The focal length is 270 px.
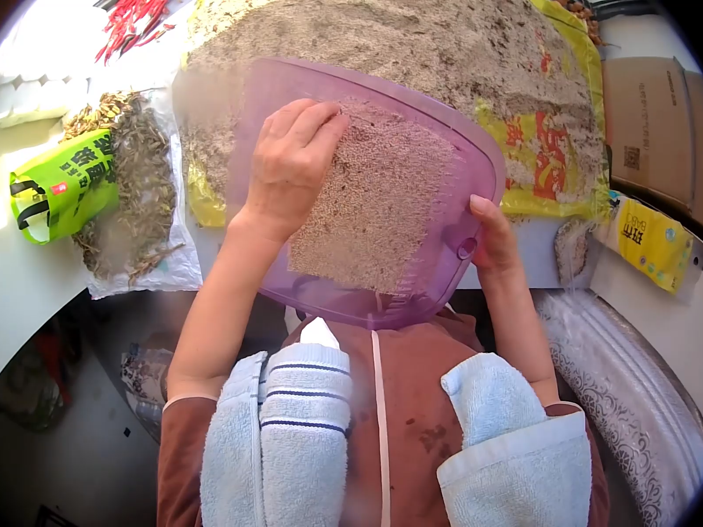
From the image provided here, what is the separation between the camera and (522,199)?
49.1 cm

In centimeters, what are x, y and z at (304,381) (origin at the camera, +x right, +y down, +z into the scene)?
(-3.2, 8.0, 17.0)

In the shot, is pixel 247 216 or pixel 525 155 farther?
pixel 525 155

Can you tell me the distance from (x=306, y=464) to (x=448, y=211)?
0.26 meters

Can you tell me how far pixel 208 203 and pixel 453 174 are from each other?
427 millimetres

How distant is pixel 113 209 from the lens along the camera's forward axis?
44.8cm

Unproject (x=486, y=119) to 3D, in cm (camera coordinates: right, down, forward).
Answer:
(26.6, -28.7, 43.0)

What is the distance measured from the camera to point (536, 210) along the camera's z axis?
0.50 m

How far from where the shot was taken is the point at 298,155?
19.3 cm

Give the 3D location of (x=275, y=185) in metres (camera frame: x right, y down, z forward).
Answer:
(-0.059, -0.062, 0.202)

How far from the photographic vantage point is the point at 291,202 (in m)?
0.21

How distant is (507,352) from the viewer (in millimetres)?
284

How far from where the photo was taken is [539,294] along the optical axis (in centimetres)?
65.8

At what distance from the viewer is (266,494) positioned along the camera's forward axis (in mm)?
106

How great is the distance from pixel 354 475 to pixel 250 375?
125mm

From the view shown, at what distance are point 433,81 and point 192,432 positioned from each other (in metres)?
0.59

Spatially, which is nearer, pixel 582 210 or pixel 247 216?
pixel 247 216

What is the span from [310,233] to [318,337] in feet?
0.41

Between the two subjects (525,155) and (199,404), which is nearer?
(199,404)

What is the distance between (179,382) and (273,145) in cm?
25.2

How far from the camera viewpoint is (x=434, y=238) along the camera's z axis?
290 mm
